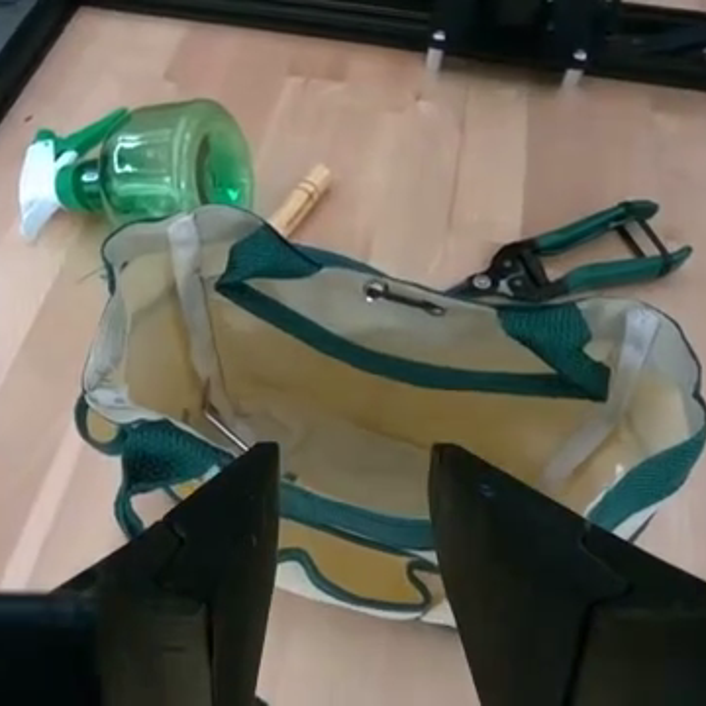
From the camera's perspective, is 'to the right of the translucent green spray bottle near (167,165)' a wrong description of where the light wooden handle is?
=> No
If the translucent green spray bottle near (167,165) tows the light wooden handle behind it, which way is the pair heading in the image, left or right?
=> Left
